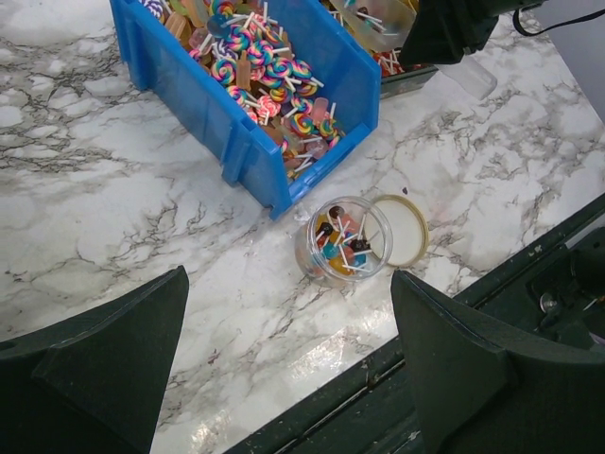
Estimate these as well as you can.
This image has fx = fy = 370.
How far is the blue bin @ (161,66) laterally from where the fingertips are? In inches, please. Answer: Left by 4.7 inches
How far is the jar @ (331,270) laterally from where the fingertips are? In inches, please. Answer: Right by 1.2 inches
Is the jar still farther away than 6 inches along the line the tool tip is pointing? Answer: No
Give the along-axis distance from the fingertip plane to the blue bin. In inches, please. Answer: About 9.4 inches
